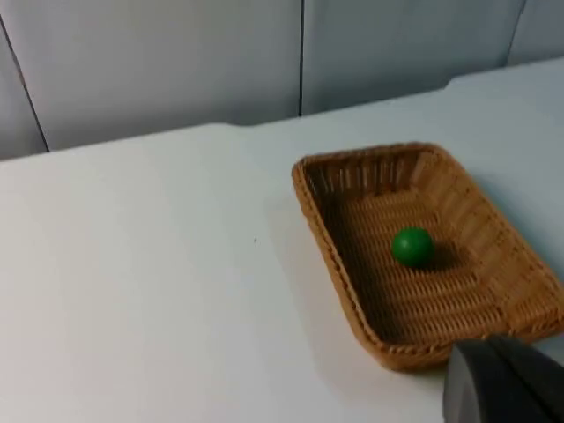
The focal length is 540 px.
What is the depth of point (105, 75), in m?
0.779
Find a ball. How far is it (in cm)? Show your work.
Pixel: (411, 246)
Edge pixels: (391, 247), (434, 247)
Span in pixels = 434 - 391 = 43 px
Actual span ~ 4.3 cm
Depth = focal length * actual span / span in pixels = 540 * 4.3 / 43 = 54.0 cm
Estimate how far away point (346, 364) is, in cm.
49.9
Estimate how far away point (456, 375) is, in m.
0.115
